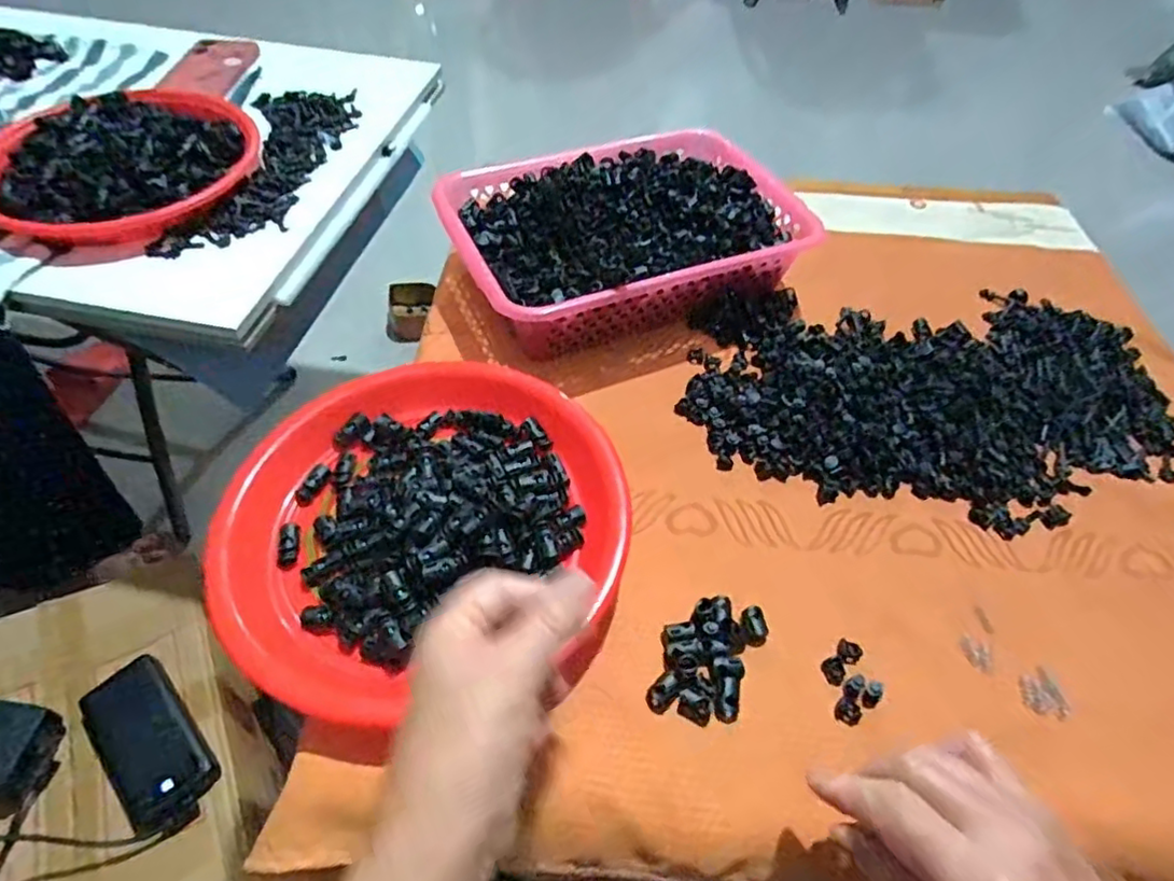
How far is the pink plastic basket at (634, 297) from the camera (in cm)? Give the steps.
Edge pixels: (469, 273), (784, 184)
True size ≈ 30.6 cm
Apparent size = √((784 - 469)² + (273 - 184)²) = 327 px
Focal length ≈ 670 px
Depth = focal length × true size / apparent size = 670 × 30.6 / 327 = 62.7 cm
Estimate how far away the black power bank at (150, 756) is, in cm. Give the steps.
Edge pixels: (108, 677), (190, 822)
True size ≈ 16.0 cm
Apparent size = √((190 - 108)² + (822 - 677)²) = 167 px
Depth = focal length × true size / apparent size = 670 × 16.0 / 167 = 64.2 cm
